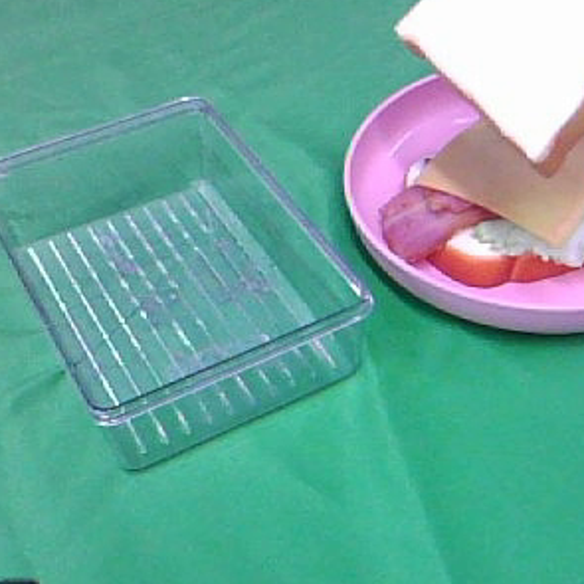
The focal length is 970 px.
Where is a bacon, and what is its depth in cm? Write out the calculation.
Pixel: (424, 216)
Opposite edges: (385, 241), (458, 197)
Apparent size = sqrt((458 - 385)**2 + (241 - 197)**2) = 85 px
Physical size ~ 4.4 cm
Distance = focal length * physical size / apparent size = 970 * 4.4 / 85 = 50.2 cm
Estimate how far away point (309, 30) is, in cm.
67.6
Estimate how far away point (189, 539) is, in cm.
41.3
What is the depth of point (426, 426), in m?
0.451
